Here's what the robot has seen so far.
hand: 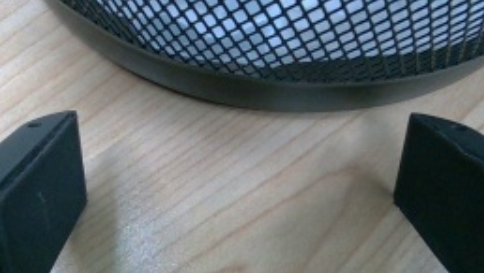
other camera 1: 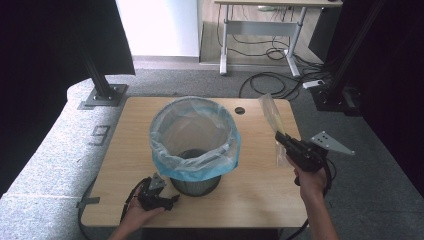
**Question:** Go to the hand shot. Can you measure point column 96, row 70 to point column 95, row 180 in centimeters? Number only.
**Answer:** 3.3

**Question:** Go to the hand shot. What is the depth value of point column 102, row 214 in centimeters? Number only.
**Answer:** 9.6

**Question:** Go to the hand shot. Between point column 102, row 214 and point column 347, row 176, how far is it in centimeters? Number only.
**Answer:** 6.2

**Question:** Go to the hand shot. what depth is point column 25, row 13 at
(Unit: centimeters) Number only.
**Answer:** 12.0

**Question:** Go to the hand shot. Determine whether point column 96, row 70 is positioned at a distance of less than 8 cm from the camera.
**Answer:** No

